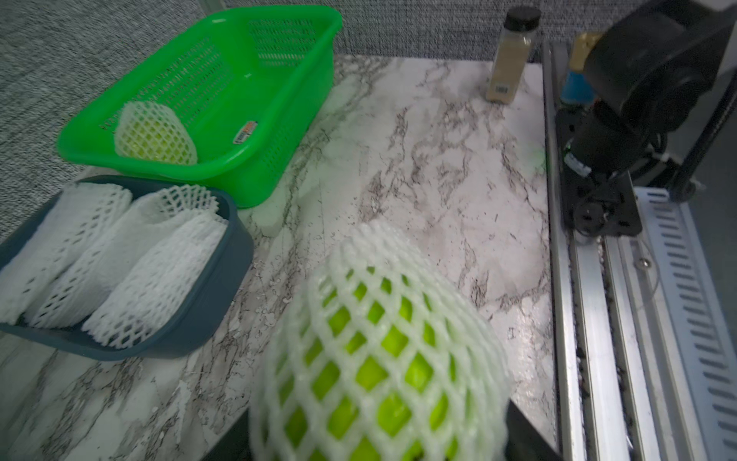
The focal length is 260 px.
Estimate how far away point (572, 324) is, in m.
0.23
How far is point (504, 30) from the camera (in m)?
0.34
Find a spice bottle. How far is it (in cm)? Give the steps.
Pixel: (513, 56)
Opposite edges: (496, 50), (528, 58)
Span in pixels = sqrt((528 - 496)^2 + (58 - 50)^2) = 33 px
Physical span ≈ 4.3 cm
Distance from the camera = focal length * physical span / span in pixels = 260 * 4.3 / 33 = 33.9 cm
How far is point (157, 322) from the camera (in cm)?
21.5
